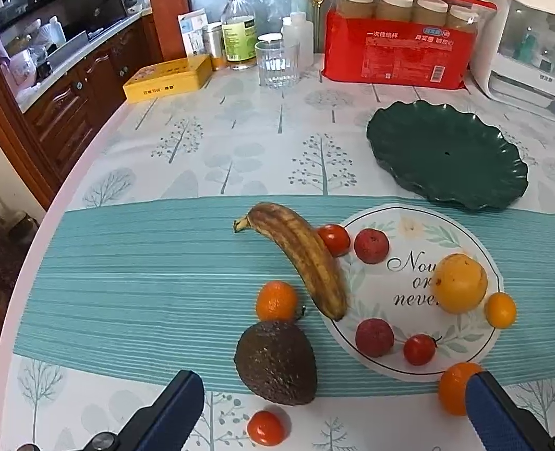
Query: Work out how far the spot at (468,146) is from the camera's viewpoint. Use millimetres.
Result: I'd say 418 mm.
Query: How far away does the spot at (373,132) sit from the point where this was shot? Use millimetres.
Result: The camera is 420 mm from the spot at (373,132).
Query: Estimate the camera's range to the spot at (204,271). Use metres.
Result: 0.330 m from the camera.
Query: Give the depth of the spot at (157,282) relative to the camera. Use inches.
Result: 12.9 in from the camera.
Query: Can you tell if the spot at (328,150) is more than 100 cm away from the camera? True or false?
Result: false
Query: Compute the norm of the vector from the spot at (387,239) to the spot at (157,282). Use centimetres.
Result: I get 24.6 cm.
